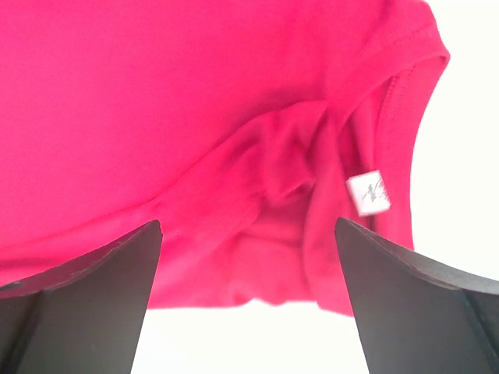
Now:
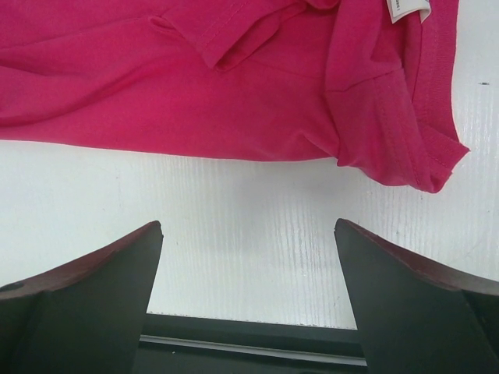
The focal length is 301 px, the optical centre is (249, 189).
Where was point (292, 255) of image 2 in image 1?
out of view
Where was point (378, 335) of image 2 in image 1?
on the gripper
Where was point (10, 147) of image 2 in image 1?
hidden
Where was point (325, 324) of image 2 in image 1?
out of view
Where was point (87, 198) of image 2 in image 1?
hidden
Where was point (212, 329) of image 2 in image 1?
out of view
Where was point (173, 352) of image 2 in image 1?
out of view
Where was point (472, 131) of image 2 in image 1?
hidden
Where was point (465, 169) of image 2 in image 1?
hidden
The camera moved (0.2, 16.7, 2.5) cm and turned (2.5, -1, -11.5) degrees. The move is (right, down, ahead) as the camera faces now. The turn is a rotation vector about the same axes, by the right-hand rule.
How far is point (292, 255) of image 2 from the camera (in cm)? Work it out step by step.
Match in image 1: out of view, so can't triangulate
Depth: about 26.1 cm
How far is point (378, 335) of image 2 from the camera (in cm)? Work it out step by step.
Match in image 1: it moves with the camera, so can't triangulate
Depth: about 9.9 cm
